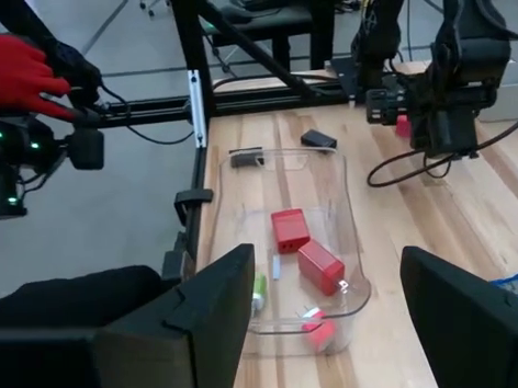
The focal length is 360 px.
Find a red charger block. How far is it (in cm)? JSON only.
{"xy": [291, 234], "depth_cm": 48.7}
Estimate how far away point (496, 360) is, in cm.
6.3
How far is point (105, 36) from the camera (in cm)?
365.4
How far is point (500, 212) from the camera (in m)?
0.540
